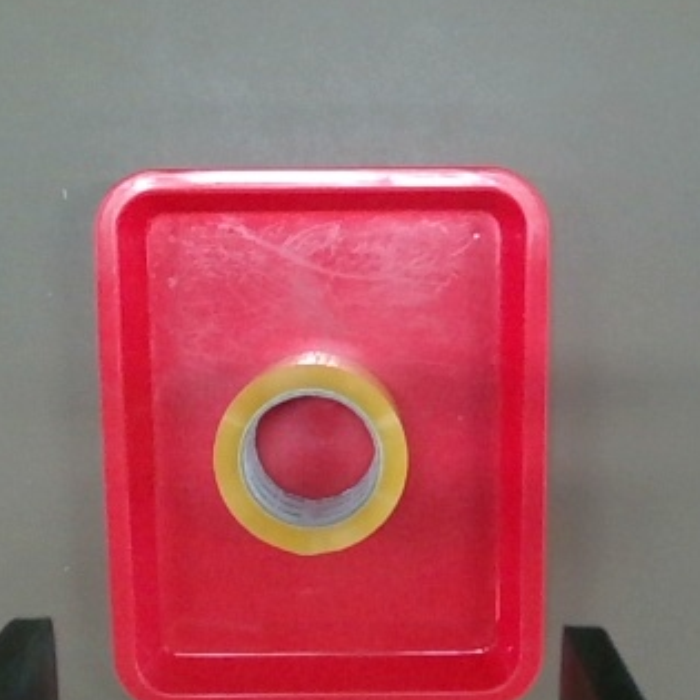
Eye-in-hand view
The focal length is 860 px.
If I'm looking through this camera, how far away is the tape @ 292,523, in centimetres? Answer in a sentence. Along the camera's viewing axis, the tape @ 292,523 is 50.0 cm out.
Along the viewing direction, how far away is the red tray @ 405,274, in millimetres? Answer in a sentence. The depth of the red tray @ 405,274 is 534 mm.
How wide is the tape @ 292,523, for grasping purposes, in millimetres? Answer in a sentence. The width across the tape @ 292,523 works out to 111 mm.
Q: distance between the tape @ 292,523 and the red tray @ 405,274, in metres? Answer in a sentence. distance from the tape @ 292,523 to the red tray @ 405,274 is roughly 0.165 m
